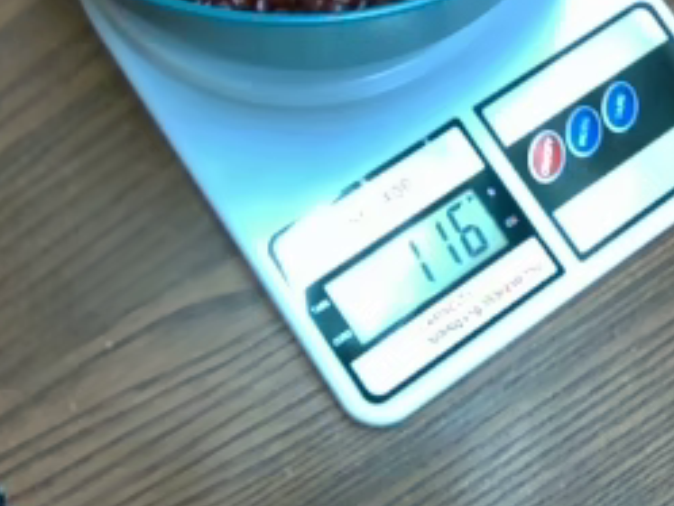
What's the overall length of the display at 415,266, in centimeters? Round it. Tell me briefly.
Around 5 cm, longest side.

width of the display at 415,266, in centimeters? Round it. Answer in a sentence.
I'd estimate 2 cm.

Work out how far the display at 415,266 is from the camera's viewpoint. I need it in centimeters. Round it. Answer in a sentence.
Its depth is about 25 cm.

I'd like the distance from the camera to the scale at 434,185. I need it in centimeters. Round it. Tell me briefly.
Estimated at 26 cm.

